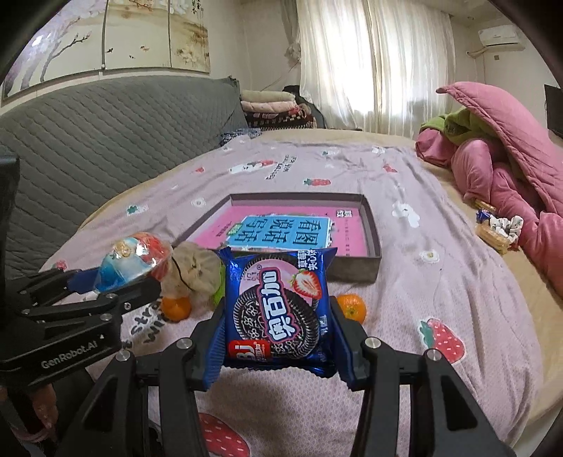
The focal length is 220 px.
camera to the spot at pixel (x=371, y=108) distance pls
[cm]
216.0

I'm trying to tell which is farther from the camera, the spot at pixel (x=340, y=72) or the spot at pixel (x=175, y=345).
spot at pixel (x=340, y=72)

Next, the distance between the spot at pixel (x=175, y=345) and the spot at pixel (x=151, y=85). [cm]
126.0

